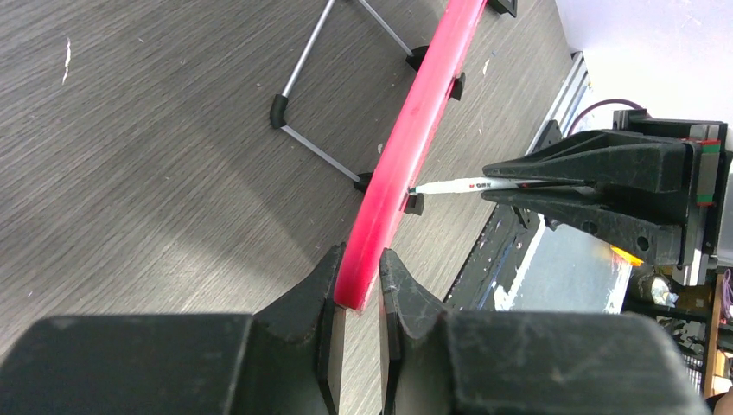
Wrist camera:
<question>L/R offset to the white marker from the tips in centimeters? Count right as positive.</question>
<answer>8.4</answer>
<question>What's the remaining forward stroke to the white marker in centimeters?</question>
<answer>10.4</answer>
